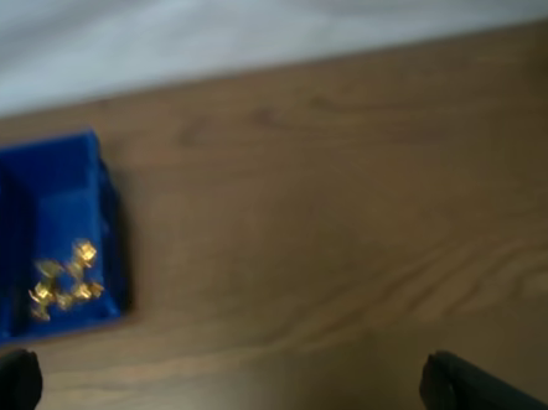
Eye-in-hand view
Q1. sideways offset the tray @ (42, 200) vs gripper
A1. left 211 mm

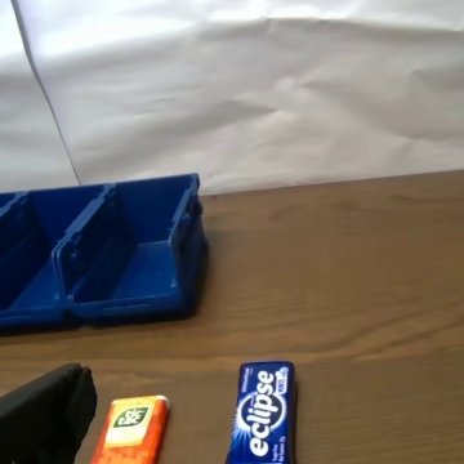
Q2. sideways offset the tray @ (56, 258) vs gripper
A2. left 203 mm

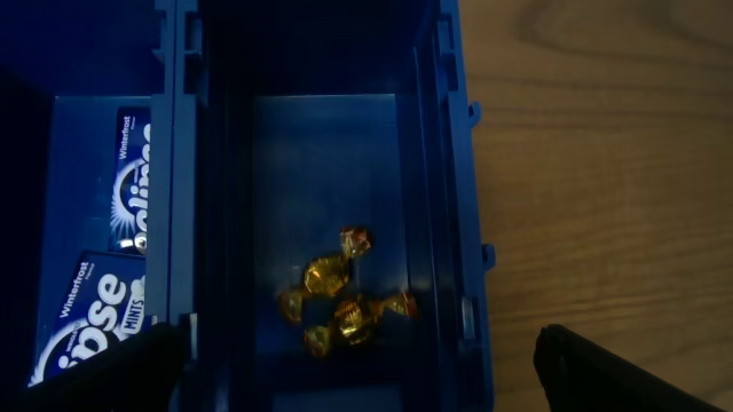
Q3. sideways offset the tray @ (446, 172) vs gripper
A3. right 28 mm

